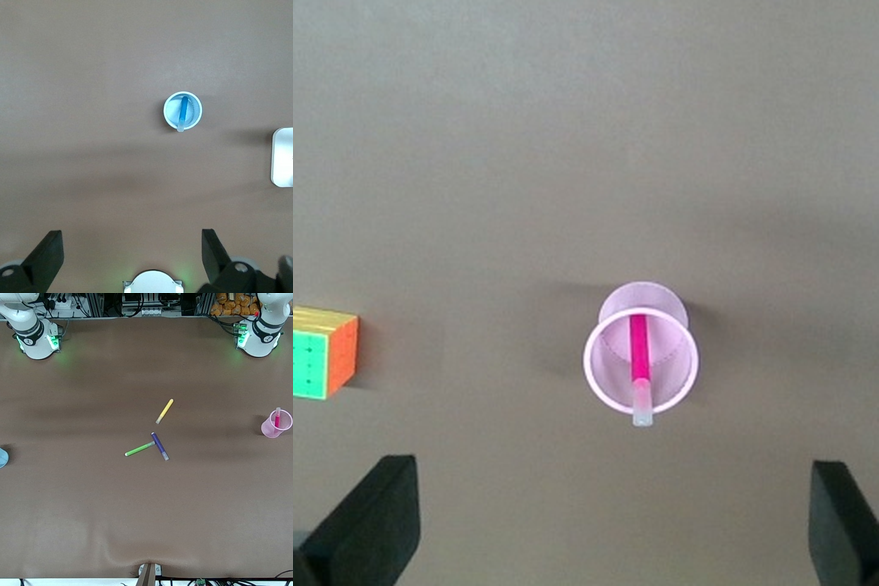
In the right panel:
(1) How much farther forward along the gripper's axis is the marker at 637,351 than the fingertips? (Unit: mm) Leave out the unit.
Solution: 387
